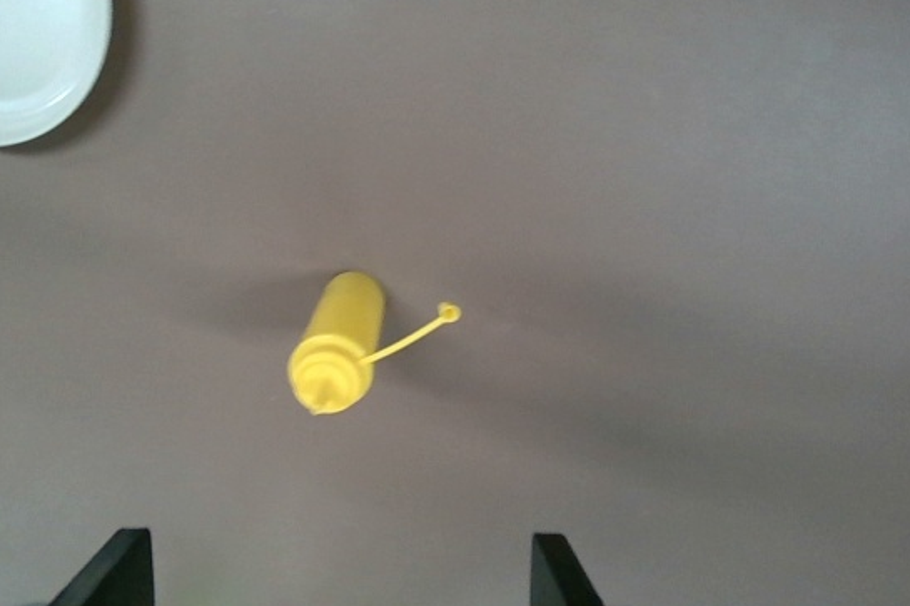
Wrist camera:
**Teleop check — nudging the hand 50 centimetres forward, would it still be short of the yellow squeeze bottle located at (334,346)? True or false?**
False

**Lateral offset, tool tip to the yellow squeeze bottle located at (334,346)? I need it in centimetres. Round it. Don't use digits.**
Left two centimetres

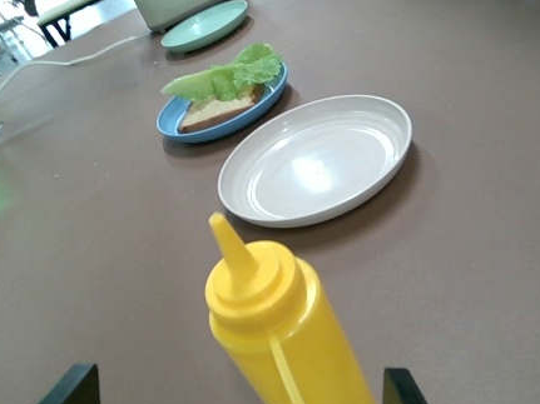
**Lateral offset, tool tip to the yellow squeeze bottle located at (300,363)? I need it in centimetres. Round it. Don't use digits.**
Right two centimetres

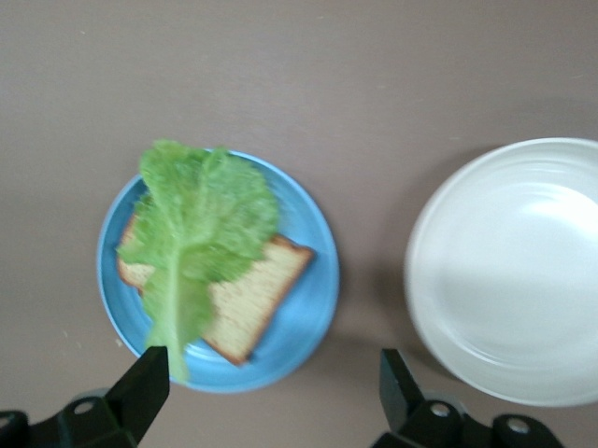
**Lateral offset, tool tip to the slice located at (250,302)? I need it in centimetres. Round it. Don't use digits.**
Left three centimetres

